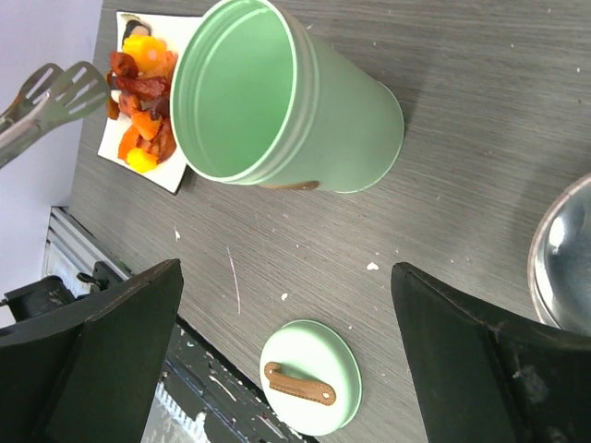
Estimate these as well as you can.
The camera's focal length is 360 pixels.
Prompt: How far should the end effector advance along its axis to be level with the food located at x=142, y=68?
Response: 364 millimeters forward.

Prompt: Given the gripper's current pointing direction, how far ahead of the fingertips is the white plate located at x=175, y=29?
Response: 398 millimeters more.

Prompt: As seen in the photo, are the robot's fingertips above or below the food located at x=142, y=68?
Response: In the photo, the robot's fingertips are below the food located at x=142, y=68.

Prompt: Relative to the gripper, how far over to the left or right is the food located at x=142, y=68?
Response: I'd say 186 millimeters left.

